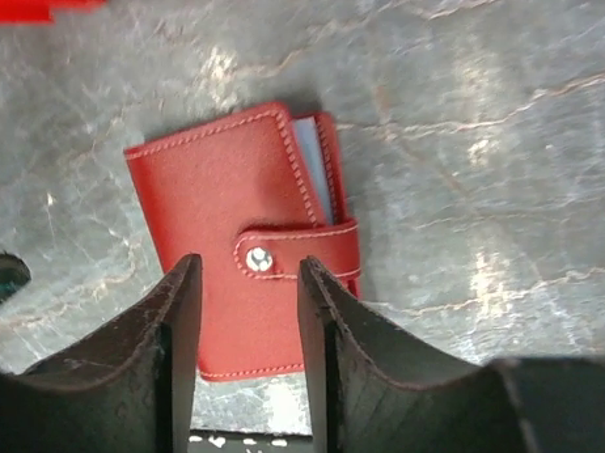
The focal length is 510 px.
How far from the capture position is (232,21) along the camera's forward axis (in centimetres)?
18.3

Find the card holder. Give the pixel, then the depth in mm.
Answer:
(233, 246), 190 mm

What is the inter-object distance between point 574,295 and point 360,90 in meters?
0.109

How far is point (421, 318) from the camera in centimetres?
21.2

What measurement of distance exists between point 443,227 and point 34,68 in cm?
17.7

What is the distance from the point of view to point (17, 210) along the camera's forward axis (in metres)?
0.228

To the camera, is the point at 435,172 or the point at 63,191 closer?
the point at 435,172

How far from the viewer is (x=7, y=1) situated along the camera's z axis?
0.452ft

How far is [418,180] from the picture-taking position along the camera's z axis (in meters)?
0.193

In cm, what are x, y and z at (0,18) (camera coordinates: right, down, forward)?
(-8.9, -6.2, 14.2)

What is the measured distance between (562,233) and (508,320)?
39 mm

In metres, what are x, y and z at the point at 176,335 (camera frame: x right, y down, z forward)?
(-0.025, 0.021, 0.098)

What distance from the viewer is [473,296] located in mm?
205

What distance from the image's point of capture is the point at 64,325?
247mm

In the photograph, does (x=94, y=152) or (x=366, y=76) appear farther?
(x=94, y=152)

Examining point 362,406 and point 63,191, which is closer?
point 362,406

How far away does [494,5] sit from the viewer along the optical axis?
0.555 feet

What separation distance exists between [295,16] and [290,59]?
0.049 feet
